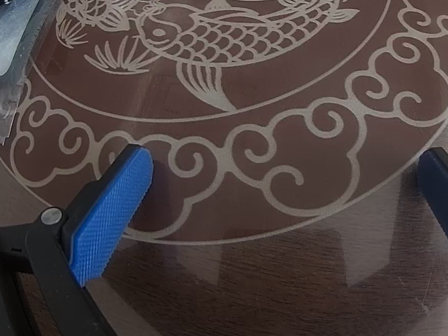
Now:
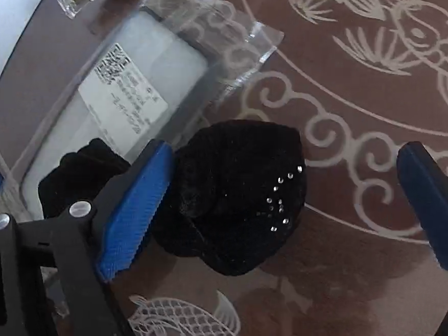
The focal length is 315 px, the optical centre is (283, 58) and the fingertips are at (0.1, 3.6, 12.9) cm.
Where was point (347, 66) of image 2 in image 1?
[93, 77]
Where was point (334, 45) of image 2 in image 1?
[85, 62]
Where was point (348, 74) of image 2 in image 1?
[93, 84]
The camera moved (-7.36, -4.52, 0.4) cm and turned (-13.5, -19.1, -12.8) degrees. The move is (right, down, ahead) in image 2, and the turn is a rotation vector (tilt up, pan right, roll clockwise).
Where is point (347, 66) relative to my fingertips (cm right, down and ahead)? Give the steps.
Same point in image 1: (93, 77)
Lens distortion: too large to triangulate
Estimated depth: about 15.3 cm
Right of the camera = (x - centre x) * depth / focal length = (347 - 283) * 15.3 / 315 = 3.1 cm
Down from the camera = (y - centre y) * depth / focal length = (66 - 58) * 15.3 / 315 = 0.4 cm
From the fingertips = (right, down, depth) - fingertips = (3.1, 0.4, 15.3) - (0.1, 3.6, 12.9) = (3.0, -3.2, 2.4) cm
Would closing now pinch that exact spot? no
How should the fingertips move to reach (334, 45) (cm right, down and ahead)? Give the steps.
Same point in image 1: (85, 62)
Lens distortion: too large to triangulate
Estimated depth: about 15.8 cm
Right of the camera = (x - centre x) * depth / focal length = (334 - 283) * 15.8 / 315 = 2.6 cm
Down from the camera = (y - centre y) * depth / focal length = (45 - 58) * 15.8 / 315 = -0.7 cm
From the fingertips = (right, down, depth) - fingertips = (2.6, -0.7, 15.8) - (0.1, 3.6, 12.9) = (2.5, -4.3, 2.9) cm
Would closing now pinch that exact spot? no
